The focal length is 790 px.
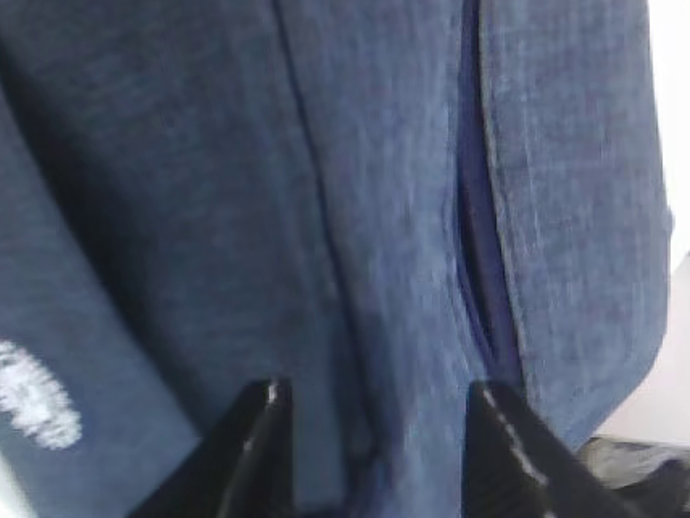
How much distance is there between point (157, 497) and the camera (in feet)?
0.28

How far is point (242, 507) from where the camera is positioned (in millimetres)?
85

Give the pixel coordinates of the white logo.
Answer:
(29,392)

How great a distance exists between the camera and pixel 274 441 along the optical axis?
0.10 m

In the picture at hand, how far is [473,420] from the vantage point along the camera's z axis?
111mm

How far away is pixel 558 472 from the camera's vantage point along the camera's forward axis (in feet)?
0.30

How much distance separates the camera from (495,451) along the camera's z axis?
0.10 meters

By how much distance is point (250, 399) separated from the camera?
0.11m

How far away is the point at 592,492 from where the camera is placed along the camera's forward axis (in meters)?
0.09

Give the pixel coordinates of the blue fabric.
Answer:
(382, 192)
